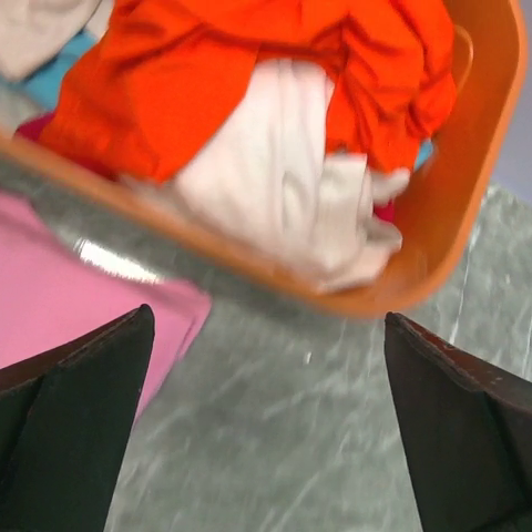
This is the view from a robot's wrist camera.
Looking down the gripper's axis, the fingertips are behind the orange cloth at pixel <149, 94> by 15.2 cm.
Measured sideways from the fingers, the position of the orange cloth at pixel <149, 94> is 7.4 cm to the left.
